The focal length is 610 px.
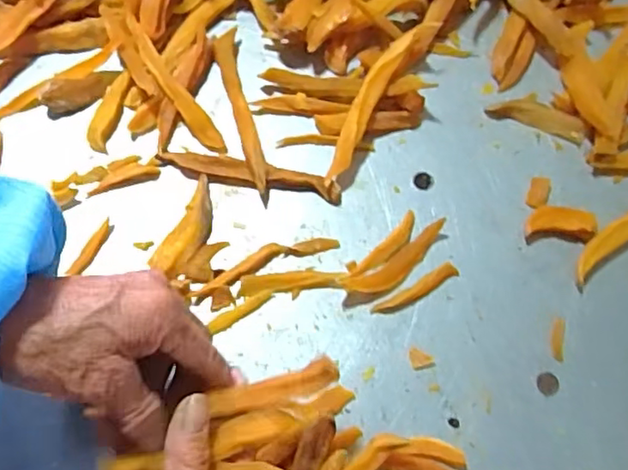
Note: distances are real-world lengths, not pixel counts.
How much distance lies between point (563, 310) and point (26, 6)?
0.461 metres

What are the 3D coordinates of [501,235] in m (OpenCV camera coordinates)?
(0.140, 0.000, 0.454)

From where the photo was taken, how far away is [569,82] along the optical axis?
491 mm

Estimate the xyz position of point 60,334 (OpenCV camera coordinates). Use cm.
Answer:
(-11.3, 4.4, 27.0)

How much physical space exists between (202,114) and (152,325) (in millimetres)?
223

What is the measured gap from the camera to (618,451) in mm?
405

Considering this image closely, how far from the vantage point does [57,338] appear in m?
0.269

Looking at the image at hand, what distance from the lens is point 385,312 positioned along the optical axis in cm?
42.5

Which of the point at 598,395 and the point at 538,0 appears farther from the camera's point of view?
the point at 538,0

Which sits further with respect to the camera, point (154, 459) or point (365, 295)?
point (365, 295)

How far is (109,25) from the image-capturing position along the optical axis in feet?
1.580

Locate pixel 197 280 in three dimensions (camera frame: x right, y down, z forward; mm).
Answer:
(-81, 31, 424)

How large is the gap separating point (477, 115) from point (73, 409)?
36.8 cm

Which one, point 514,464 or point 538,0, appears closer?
point 514,464

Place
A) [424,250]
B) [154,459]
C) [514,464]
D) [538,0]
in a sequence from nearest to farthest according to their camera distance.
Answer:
[154,459] → [514,464] → [424,250] → [538,0]

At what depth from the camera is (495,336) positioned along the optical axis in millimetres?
424

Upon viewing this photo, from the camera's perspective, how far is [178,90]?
1.510 ft

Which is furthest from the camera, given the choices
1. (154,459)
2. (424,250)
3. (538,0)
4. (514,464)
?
(538,0)

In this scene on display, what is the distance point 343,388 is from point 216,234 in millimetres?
141

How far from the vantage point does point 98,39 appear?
1.603 feet

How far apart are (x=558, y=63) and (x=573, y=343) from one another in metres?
0.237

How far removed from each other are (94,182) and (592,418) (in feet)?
1.273

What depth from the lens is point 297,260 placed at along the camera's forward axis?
1.433 feet
